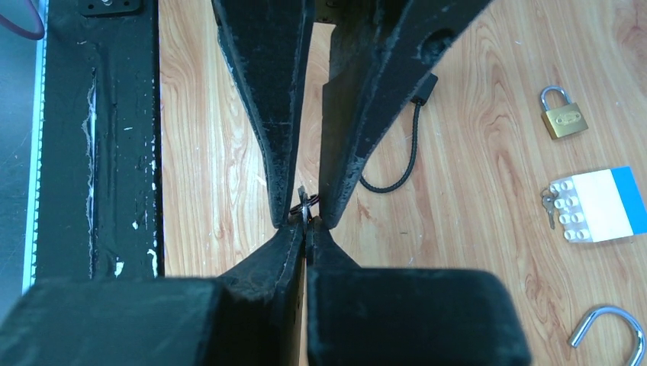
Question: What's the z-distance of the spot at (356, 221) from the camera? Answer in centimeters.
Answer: Somewhere near 33.2 centimeters.

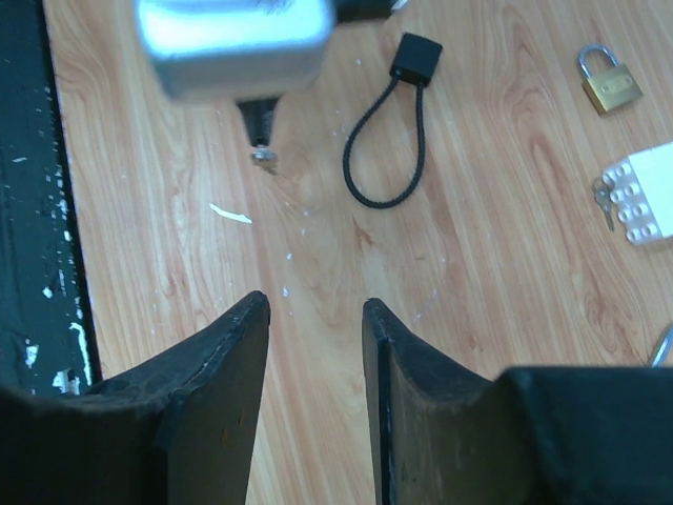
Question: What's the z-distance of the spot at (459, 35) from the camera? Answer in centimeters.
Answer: Somewhere near 37.4 centimeters.

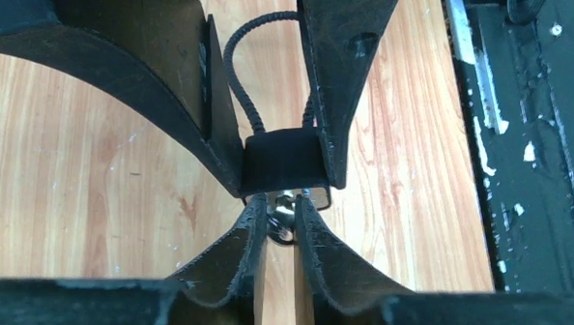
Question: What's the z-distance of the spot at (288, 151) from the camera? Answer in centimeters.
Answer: Somewhere near 16.2 centimeters.

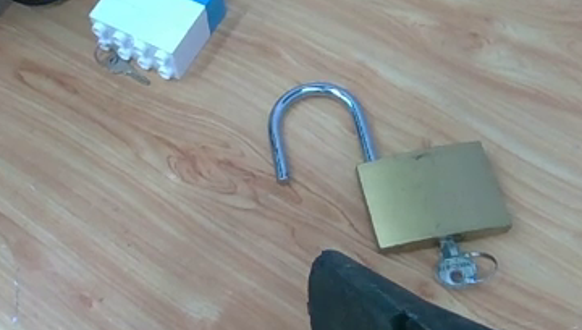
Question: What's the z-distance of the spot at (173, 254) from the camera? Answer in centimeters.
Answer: Somewhere near 39.2 centimeters.

